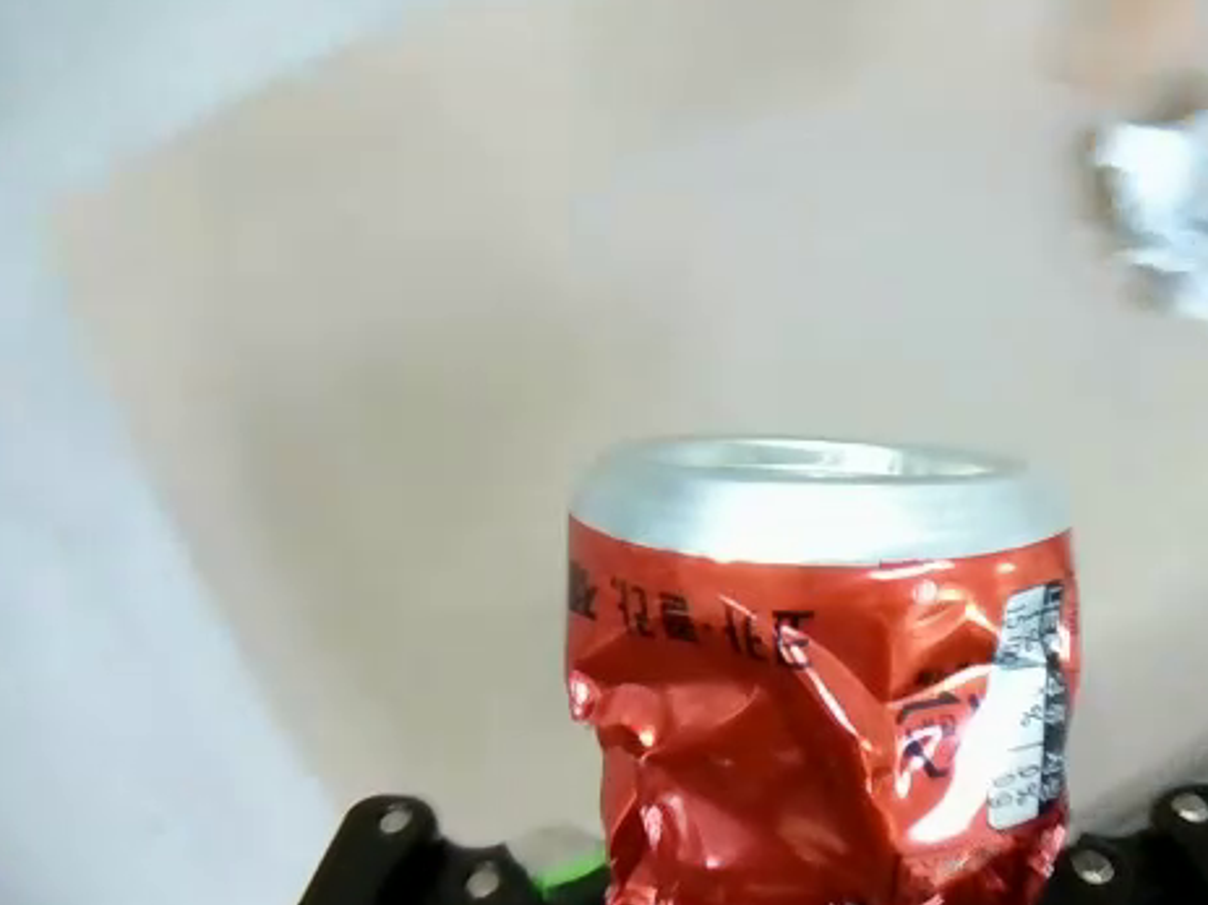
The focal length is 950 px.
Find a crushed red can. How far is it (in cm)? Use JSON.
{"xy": [825, 629], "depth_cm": 9.6}
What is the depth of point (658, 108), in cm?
19.1
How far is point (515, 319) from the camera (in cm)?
20.0
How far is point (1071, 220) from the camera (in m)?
0.220
